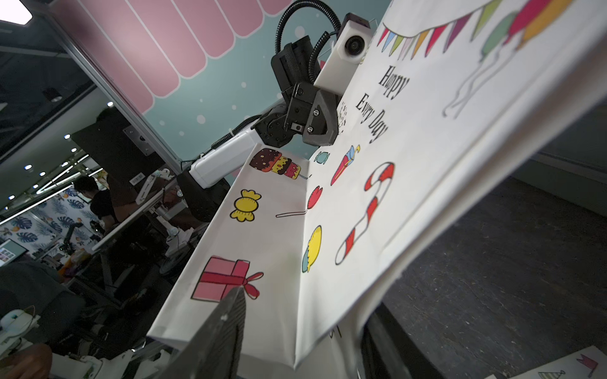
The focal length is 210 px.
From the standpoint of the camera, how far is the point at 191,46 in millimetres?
633

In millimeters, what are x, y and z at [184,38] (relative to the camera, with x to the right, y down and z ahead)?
(-337, -397, 623)

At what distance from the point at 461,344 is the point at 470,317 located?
0.159ft

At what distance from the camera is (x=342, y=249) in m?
0.110

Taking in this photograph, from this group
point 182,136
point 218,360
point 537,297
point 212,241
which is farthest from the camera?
point 182,136

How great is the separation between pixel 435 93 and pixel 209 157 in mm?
408

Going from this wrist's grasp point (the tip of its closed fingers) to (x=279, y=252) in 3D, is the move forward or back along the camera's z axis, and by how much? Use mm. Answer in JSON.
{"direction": "forward", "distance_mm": 62}

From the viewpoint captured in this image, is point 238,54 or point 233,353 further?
point 238,54

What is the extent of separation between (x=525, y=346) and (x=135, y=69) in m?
1.052

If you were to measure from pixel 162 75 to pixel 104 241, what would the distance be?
1.849ft

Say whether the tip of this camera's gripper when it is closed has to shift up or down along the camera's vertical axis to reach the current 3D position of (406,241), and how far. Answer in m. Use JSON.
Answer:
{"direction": "up", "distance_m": 0.033}

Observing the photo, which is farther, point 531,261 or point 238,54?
point 238,54

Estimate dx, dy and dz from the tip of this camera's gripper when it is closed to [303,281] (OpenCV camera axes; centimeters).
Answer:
(0.2, 0.8, 4.2)

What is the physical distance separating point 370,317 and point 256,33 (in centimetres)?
74.9

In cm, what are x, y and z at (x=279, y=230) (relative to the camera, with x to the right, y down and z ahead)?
(-1.6, 3.6, 17.6)

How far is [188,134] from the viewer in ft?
2.380

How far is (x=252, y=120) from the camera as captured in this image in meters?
0.394

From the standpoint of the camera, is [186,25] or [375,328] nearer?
[375,328]

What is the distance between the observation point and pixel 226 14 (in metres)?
0.614

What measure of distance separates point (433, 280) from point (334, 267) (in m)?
0.478

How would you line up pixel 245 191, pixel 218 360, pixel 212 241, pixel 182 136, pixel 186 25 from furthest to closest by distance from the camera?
pixel 182 136
pixel 186 25
pixel 245 191
pixel 212 241
pixel 218 360

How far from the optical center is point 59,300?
1753mm

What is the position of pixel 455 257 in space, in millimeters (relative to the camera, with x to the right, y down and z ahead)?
(351, 155, 476)

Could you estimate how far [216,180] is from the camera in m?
0.441

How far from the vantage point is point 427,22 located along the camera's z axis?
0.116 metres

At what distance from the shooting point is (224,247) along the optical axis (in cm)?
14.9

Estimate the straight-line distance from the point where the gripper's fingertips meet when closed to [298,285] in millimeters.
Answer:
43
